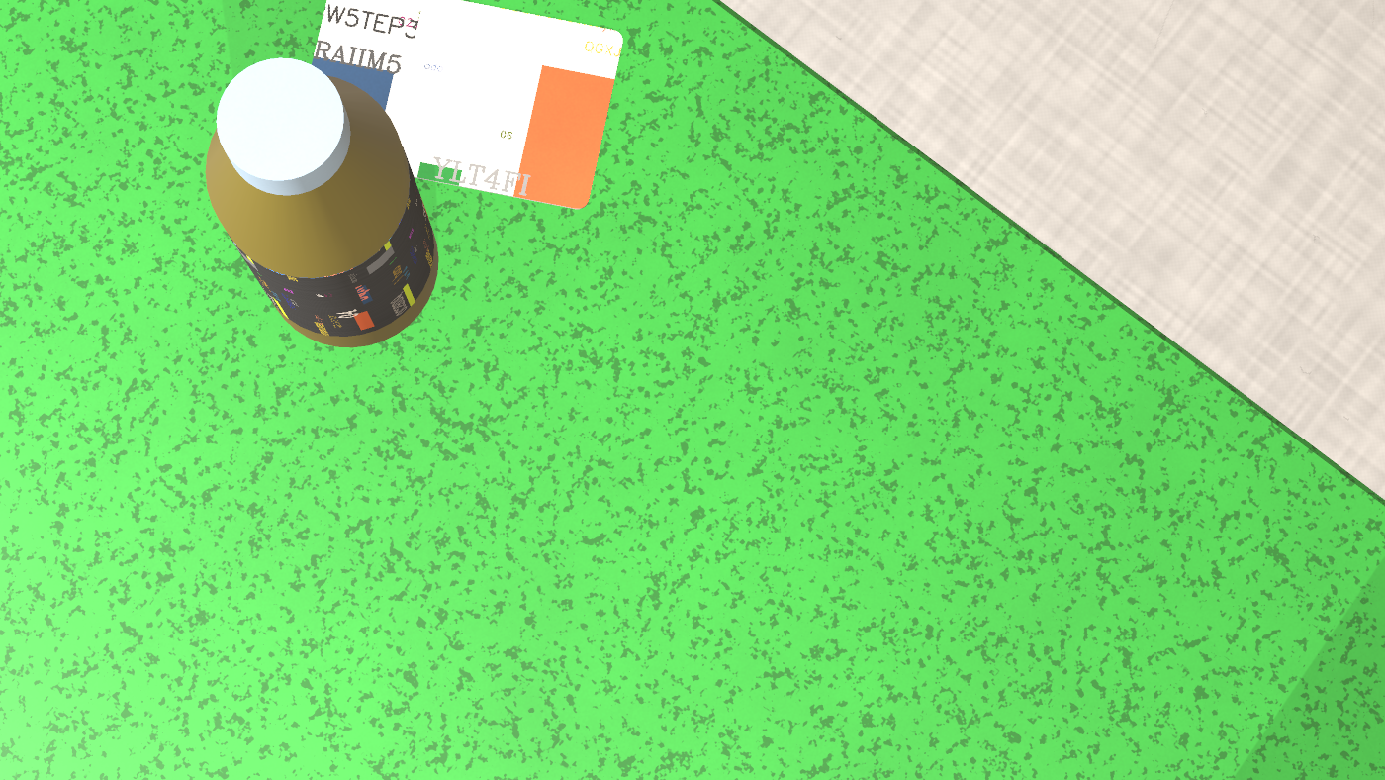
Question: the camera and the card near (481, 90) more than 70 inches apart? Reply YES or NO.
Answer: NO

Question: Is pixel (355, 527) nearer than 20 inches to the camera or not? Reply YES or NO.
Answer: NO

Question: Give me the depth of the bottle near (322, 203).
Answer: 27.2 inches

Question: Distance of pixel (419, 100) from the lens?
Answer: 32.1 inches

